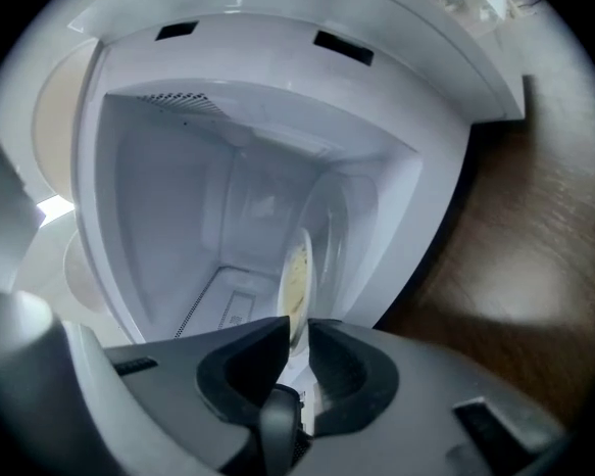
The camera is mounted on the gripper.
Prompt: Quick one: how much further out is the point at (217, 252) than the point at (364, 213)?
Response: 224 mm.

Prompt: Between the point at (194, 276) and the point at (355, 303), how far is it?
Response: 260 mm.

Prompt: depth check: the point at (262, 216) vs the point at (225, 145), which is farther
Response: The point at (262, 216).

